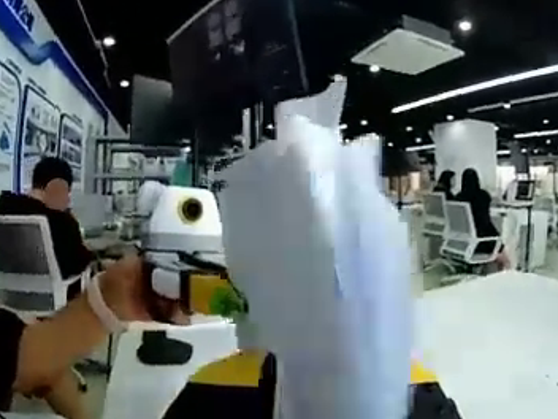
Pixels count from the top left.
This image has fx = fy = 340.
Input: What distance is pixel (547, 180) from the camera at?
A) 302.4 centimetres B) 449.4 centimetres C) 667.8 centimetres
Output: B) 449.4 centimetres
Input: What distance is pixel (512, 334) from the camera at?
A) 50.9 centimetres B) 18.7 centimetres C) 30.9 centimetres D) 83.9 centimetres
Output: A) 50.9 centimetres
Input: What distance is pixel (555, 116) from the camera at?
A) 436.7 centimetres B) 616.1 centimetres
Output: A) 436.7 centimetres
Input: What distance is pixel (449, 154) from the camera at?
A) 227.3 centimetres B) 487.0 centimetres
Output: B) 487.0 centimetres
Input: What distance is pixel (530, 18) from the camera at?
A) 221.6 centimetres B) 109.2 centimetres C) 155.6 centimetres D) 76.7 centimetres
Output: A) 221.6 centimetres
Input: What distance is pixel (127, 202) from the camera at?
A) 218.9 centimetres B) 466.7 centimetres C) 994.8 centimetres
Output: B) 466.7 centimetres
